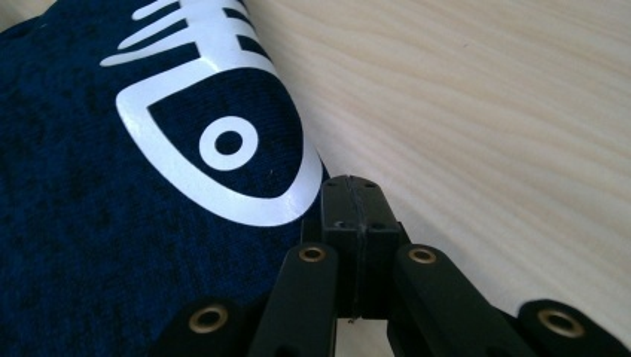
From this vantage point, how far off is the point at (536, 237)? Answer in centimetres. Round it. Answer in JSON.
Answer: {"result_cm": 12}
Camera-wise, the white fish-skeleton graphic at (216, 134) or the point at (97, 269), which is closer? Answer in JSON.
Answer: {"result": "point at (97, 269)"}
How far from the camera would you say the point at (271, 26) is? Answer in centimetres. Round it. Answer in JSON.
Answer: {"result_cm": 19}
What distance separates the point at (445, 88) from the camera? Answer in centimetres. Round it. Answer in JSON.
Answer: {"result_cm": 16}
